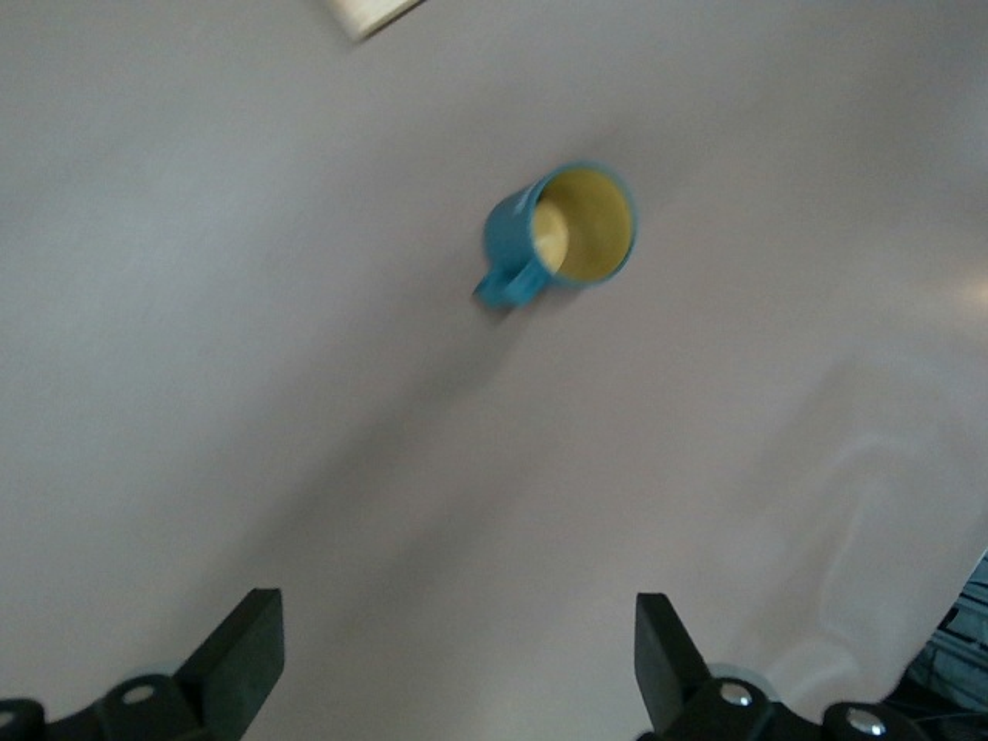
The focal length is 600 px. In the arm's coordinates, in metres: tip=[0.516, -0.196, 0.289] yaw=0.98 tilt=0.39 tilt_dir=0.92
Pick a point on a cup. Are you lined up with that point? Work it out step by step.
Cup: pixel (561, 235)
Going straight down, the gripper lands at: (332, 423)
Error right in the picture ≈ 0.179 m
Error up in the picture ≈ 0.138 m
Picture right, in the arm's axes = (cos(yaw), sin(yaw)) = (cos(0.98), sin(0.98)) = (0.557, 0.830)
Picture up, in the arm's axes = (-sin(yaw), cos(yaw)) = (-0.830, 0.557)
Move = error right × picture right + error up × picture up = 0.179 × (0.557, 0.830) + 0.138 × (-0.830, 0.557) = (-0.015, 0.225) m
Target = tip + move = (0.516, -0.196) + (-0.015, 0.225) = (0.501, 0.029) m
Length of the move = √((-0.015)² + 0.225²) = 0.225 m
Lined up (within 0.02 m)? 0.225 ≥ 0.02, so no
